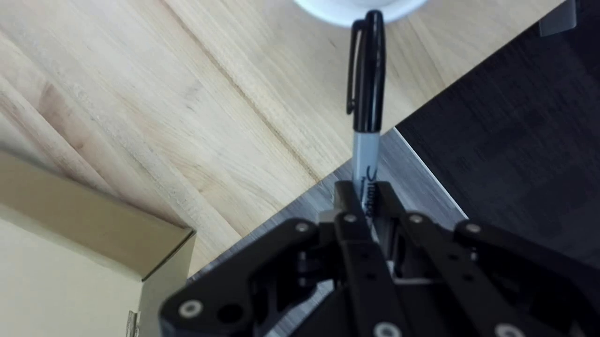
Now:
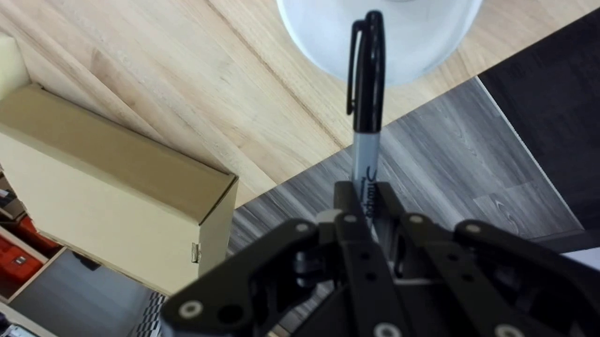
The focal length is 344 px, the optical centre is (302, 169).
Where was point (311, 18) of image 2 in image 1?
out of view
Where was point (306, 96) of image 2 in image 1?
[280, 121]
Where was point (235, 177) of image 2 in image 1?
[192, 231]
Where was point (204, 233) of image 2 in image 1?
[147, 296]
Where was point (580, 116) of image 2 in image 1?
[528, 206]
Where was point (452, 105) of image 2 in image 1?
[410, 198]
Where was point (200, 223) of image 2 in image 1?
[144, 279]
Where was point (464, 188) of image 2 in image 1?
hidden
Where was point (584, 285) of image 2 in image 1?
on the gripper
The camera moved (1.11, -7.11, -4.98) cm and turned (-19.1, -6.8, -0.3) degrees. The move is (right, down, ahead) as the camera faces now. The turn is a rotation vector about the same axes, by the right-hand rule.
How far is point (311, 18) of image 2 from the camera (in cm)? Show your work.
In image 1: out of view, so can't triangulate
Depth by eye: about 17.8 cm
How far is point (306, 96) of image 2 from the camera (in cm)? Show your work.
In image 1: (280, 121)
Lens distortion: small
With the camera's turn undone = (280, 121) rotated by (19.1, 6.8, 0.3) degrees = (322, -7)
Shift in y = -7 - 96 = -103 px
Pixels from centre = -7 - 169 = -176 px
Depth = (focal length * move down - pixels from centre * move ahead) / shift = (344 * (-7.11) - (-176) * (-4.98)) / (-103) = (-2445.84 - 876.48) / (-103) = -3322.32 / (-103) = 32.3 cm
